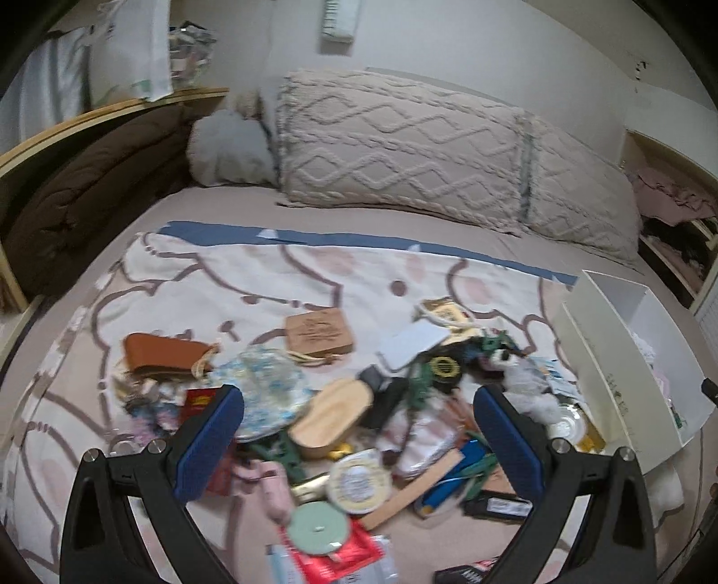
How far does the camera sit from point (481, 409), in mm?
I'd say 100 millimeters.
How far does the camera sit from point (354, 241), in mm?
I'd say 428 millimeters.
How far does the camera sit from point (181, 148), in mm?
I'd say 530 millimeters.
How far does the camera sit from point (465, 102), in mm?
I'd say 526 millimeters.
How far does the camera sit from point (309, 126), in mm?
I'd say 529 millimeters.
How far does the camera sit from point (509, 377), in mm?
I'd say 235 millimeters.
